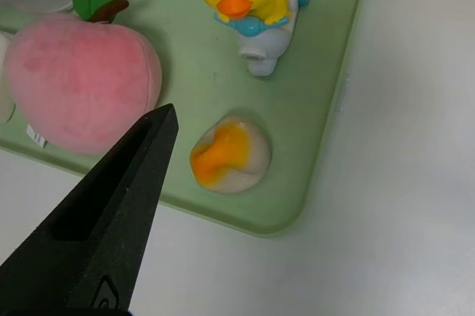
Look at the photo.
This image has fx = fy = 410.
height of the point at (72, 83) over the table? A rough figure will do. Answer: 8 cm.
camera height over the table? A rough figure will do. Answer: 32 cm.
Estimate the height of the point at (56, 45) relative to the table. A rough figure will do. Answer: 9 cm.
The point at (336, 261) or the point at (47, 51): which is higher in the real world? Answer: The point at (47, 51).
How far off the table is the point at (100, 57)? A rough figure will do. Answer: 8 cm.
